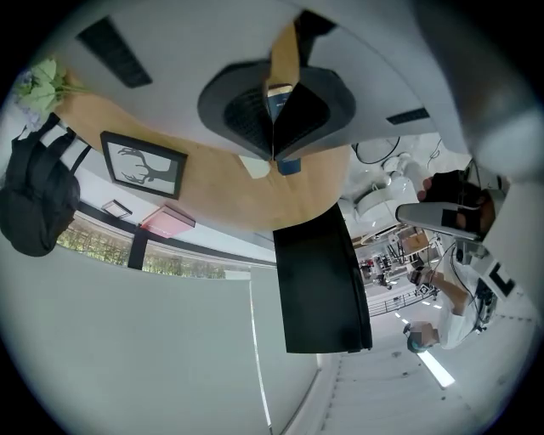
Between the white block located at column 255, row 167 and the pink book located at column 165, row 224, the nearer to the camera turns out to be the white block.
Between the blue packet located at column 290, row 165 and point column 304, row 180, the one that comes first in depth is the blue packet located at column 290, row 165.
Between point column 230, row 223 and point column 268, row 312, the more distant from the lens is point column 268, row 312.
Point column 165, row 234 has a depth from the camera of 0.578 m.
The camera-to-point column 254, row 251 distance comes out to 1.117 m.
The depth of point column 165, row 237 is 0.601 m.
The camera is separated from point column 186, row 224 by 0.523 m.
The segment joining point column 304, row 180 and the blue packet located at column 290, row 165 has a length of 0.095 m.
